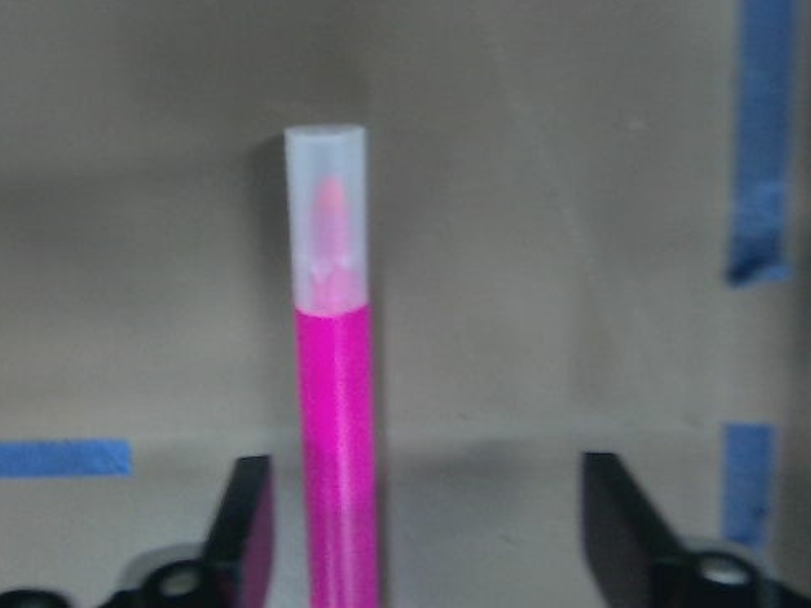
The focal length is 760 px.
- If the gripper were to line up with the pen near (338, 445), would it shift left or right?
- Left.
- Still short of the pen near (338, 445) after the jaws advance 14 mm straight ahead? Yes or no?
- Yes.
